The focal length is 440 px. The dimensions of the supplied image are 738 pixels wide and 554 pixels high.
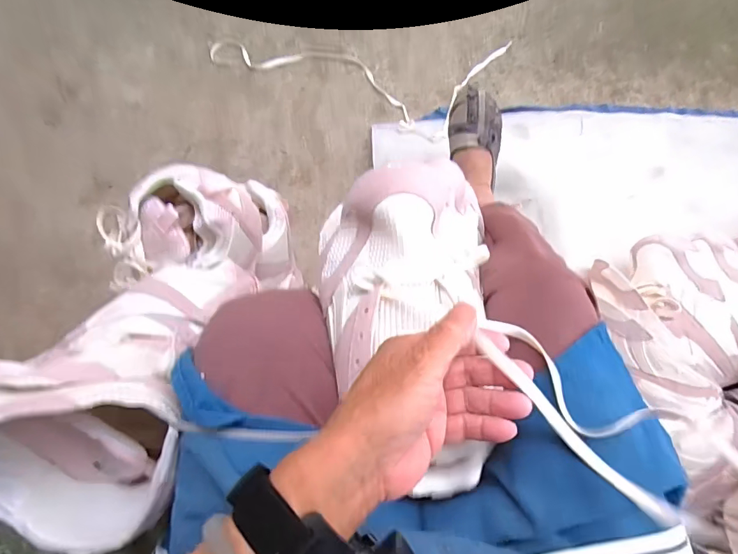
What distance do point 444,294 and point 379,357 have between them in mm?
90

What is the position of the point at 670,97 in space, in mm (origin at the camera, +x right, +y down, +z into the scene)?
(616, -366, 851)

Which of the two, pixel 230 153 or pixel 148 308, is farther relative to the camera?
pixel 230 153

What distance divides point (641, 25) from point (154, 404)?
3.869ft

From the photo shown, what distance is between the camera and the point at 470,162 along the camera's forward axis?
2.213ft

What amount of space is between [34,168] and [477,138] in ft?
2.56

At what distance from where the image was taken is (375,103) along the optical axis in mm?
886

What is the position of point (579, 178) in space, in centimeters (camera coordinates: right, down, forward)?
(39.0, -18.2, 78.5)

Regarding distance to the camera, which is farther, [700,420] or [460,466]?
[700,420]

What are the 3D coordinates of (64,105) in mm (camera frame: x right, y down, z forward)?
(-588, -334, 926)

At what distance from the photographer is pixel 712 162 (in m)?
0.79

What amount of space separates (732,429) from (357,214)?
0.55m

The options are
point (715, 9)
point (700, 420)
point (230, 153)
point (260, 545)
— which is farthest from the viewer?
point (715, 9)

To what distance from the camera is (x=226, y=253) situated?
1.587ft

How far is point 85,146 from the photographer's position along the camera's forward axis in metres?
0.88

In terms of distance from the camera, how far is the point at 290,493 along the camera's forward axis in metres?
0.20

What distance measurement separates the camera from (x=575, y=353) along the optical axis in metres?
0.30

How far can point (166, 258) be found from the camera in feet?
1.60

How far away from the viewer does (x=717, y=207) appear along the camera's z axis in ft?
2.43

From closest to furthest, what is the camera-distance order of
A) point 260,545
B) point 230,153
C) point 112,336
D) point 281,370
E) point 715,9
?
point 260,545 → point 281,370 → point 112,336 → point 230,153 → point 715,9

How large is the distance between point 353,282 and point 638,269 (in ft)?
1.82

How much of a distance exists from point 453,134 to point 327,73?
1.222ft

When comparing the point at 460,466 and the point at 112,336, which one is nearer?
the point at 460,466
